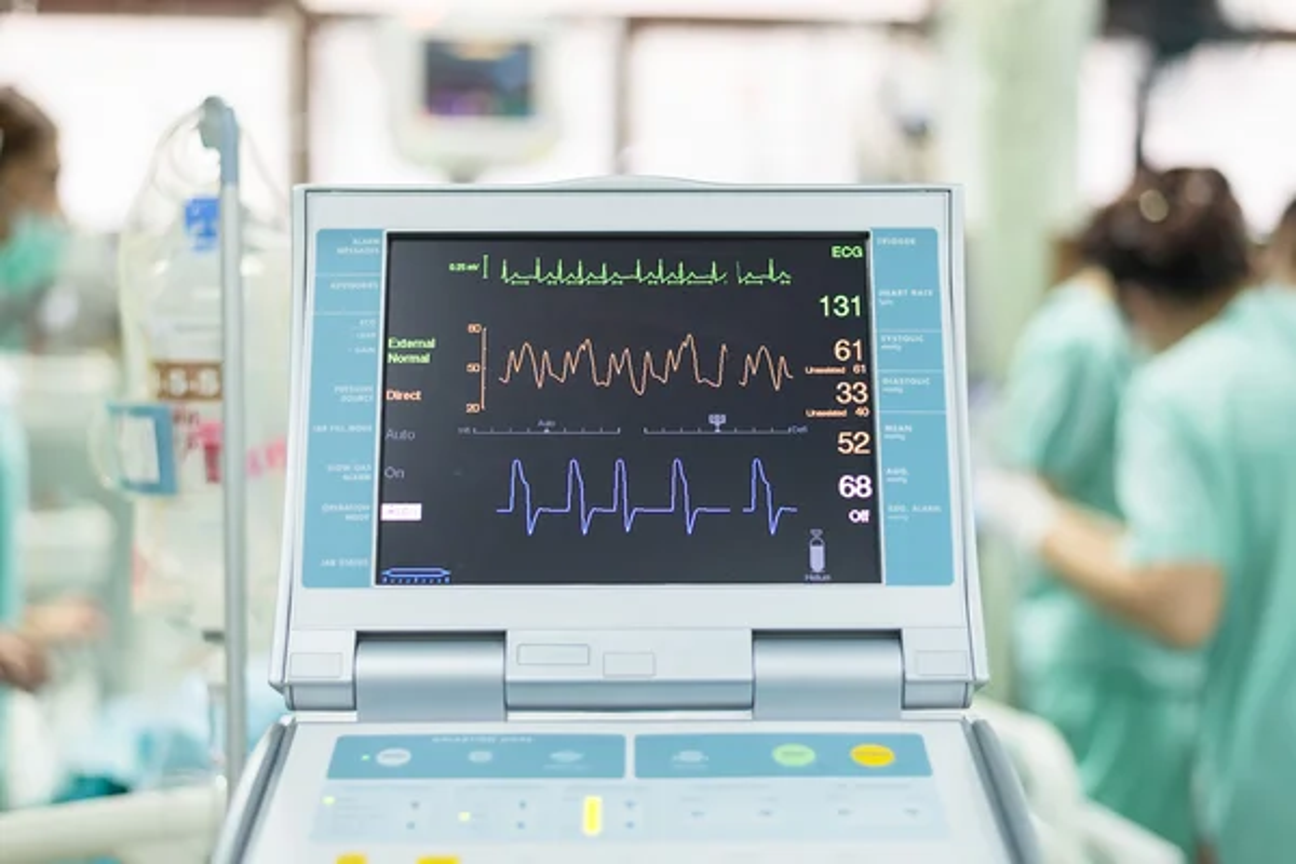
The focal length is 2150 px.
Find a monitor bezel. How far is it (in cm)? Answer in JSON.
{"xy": [633, 601], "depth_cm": 105.3}
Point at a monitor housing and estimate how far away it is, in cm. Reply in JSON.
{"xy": [597, 601], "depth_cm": 105.3}
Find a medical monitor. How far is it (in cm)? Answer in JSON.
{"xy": [627, 413], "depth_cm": 107.1}
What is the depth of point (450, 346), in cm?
107.0
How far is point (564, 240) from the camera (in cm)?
108.1
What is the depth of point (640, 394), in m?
1.072
